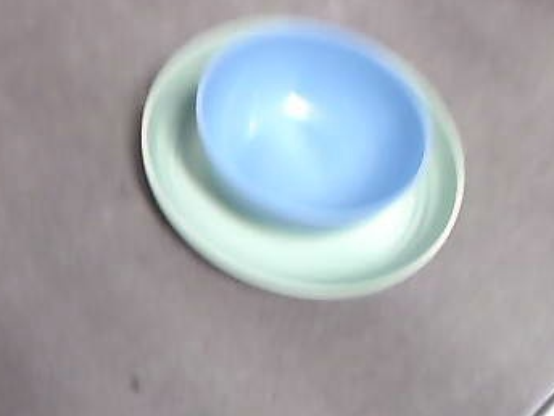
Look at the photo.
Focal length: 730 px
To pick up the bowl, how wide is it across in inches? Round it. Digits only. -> 5
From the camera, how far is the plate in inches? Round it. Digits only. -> 18
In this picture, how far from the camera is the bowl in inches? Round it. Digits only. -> 19
